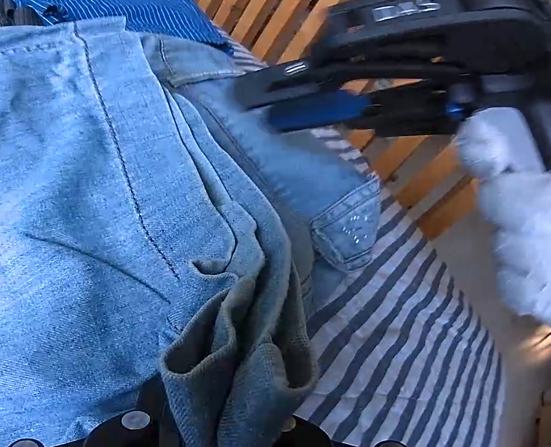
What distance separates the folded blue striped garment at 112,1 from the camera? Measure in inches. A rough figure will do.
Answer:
Approximately 10 inches
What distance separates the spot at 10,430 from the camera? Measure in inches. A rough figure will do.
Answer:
Approximately 3 inches
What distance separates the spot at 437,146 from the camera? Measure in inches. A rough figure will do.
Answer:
Approximately 17 inches
